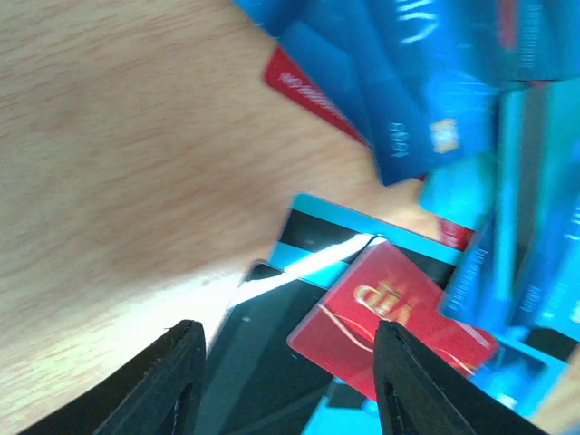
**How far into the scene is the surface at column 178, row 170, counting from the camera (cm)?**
10.9

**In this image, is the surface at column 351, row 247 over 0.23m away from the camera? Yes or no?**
no

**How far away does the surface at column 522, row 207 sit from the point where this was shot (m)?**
0.139

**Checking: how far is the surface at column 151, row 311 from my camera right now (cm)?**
11.9

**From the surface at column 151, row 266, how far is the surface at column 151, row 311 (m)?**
0.016

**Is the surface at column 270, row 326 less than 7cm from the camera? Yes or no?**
no

